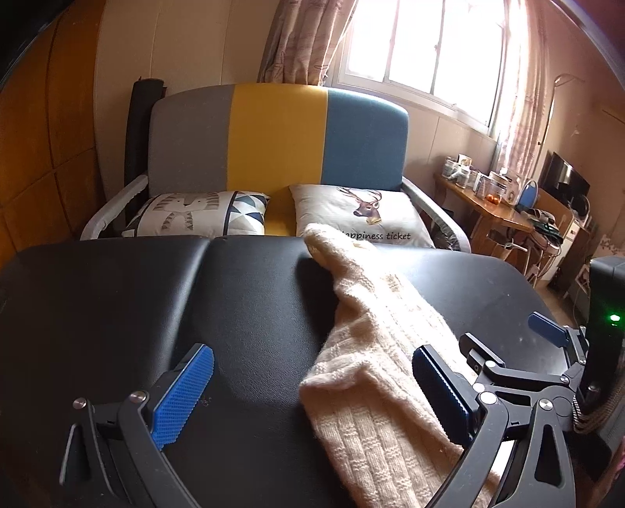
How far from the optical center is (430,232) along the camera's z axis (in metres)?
0.900

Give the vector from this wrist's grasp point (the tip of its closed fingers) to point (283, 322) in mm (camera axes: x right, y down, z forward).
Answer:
(-41, 35, 214)

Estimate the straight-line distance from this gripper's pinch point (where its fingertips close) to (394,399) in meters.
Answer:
0.135

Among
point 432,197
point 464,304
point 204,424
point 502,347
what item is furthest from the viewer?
point 432,197

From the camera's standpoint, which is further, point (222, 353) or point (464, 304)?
point (464, 304)

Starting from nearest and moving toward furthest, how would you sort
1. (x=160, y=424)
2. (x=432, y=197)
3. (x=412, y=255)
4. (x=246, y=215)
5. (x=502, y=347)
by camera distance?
(x=160, y=424)
(x=502, y=347)
(x=412, y=255)
(x=246, y=215)
(x=432, y=197)

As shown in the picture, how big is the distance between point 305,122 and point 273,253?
659mm

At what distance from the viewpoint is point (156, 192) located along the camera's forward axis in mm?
847

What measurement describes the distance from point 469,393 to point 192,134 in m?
1.074

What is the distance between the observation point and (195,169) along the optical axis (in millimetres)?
837

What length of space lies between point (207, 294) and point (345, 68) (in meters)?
1.257

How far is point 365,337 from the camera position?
244 mm

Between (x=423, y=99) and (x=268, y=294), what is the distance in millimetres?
1403

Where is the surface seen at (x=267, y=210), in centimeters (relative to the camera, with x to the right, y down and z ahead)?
(-18.4, -26.2, 96.5)

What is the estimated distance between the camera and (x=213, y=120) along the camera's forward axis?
758 mm

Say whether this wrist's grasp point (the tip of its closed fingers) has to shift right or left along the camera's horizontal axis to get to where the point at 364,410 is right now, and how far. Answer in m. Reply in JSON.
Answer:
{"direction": "right", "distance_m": 0.052}

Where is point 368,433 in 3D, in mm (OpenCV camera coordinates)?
(54, 152, 188)

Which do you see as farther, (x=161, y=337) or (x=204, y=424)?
(x=161, y=337)

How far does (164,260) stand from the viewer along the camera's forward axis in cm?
40.8

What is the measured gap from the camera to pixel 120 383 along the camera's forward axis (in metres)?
0.221

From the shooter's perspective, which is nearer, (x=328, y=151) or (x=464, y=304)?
(x=464, y=304)

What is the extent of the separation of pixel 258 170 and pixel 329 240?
676mm

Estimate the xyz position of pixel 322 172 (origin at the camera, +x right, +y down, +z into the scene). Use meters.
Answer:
(0.044, -0.412, 0.918)

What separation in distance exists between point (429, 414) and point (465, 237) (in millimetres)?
698

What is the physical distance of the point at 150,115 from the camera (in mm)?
695

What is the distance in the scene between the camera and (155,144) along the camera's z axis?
754 millimetres

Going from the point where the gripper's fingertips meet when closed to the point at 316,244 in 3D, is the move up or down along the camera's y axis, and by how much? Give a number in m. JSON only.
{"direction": "up", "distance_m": 0.081}
